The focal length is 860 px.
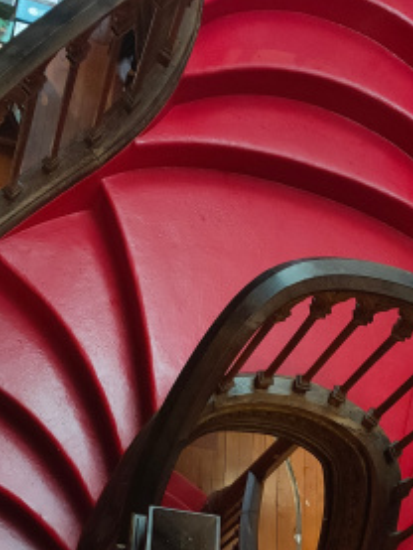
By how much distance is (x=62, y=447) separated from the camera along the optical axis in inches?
117

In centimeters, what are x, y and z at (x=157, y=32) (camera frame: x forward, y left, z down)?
(301, 16, -79)

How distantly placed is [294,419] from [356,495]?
1.33 ft

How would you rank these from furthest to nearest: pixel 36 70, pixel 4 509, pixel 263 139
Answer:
1. pixel 263 139
2. pixel 4 509
3. pixel 36 70

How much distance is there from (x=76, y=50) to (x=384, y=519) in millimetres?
1883

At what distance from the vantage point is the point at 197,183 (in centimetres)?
355

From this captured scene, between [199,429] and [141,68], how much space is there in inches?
50.0

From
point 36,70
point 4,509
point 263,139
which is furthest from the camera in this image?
point 263,139

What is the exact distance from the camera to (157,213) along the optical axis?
3407 mm

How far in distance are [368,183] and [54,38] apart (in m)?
1.66

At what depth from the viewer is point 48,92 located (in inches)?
150

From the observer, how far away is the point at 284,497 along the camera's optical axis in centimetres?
487

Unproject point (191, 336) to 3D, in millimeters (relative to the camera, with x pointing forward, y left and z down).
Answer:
(3243, 55, 234)

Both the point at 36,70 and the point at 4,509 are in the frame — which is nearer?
the point at 36,70

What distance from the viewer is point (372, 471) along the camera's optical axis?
3065 millimetres

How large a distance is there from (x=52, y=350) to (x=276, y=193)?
1.18m

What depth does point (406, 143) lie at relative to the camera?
3.87m

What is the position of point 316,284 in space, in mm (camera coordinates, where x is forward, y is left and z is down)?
(2103, -269, 26)

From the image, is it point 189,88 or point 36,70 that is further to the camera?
point 189,88

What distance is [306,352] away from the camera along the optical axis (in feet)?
11.1

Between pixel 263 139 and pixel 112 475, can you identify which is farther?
pixel 263 139

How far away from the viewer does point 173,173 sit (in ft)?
11.5

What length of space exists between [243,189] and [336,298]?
1.50 meters
